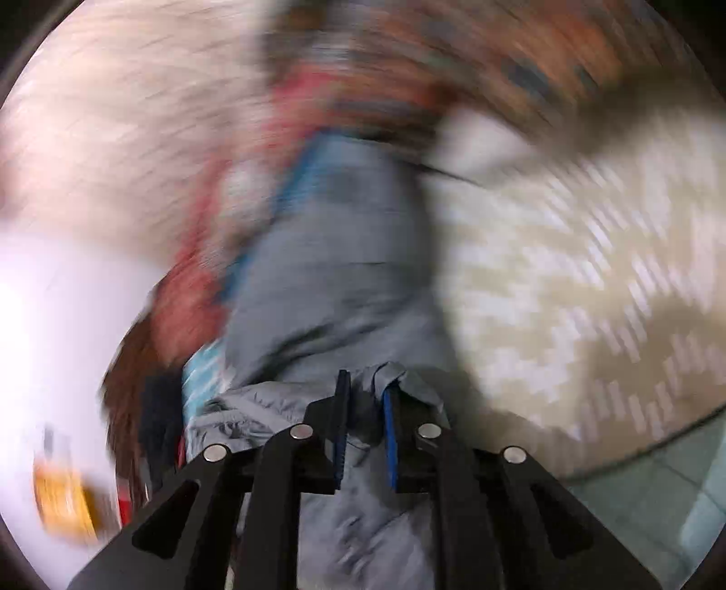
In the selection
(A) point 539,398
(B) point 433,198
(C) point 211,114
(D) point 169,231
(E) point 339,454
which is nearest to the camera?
(E) point 339,454

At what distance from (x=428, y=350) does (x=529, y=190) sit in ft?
0.330

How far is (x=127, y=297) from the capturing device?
124.7 centimetres

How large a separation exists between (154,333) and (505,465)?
158.5 cm

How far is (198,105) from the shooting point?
2.604 feet

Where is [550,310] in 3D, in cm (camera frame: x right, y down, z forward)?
(8.1, 0.0, 10.3)

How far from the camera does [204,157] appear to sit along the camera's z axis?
1.015m

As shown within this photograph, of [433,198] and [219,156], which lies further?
[219,156]

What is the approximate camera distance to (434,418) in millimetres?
90

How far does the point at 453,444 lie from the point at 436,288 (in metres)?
0.106

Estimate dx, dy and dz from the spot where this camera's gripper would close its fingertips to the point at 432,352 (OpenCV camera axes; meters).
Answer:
(0.035, -0.014, 0.014)

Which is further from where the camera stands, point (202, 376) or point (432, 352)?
point (202, 376)

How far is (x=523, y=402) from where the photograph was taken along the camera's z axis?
104 mm

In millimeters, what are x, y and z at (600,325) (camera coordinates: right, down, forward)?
(94, 6, 81)

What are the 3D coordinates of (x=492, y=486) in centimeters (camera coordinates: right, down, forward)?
(3.7, 5.0, 6.2)

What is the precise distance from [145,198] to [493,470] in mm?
1693

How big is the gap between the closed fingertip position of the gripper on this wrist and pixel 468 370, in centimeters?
5.3

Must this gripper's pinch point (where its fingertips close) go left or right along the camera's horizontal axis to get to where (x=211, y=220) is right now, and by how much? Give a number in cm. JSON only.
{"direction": "left", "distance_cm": 45.2}

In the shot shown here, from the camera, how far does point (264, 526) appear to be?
0.044m

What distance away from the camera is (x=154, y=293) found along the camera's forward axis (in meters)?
1.266

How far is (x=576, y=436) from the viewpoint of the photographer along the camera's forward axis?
0.079 m

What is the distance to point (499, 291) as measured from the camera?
0.127 meters

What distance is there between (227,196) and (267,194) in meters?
0.130

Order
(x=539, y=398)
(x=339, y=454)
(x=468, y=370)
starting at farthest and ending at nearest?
(x=468, y=370) > (x=539, y=398) > (x=339, y=454)

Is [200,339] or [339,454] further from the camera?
[200,339]

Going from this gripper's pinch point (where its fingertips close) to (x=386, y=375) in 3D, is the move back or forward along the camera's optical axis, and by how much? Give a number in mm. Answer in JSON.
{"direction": "back", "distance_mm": 22}

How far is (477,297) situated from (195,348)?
3.990ft
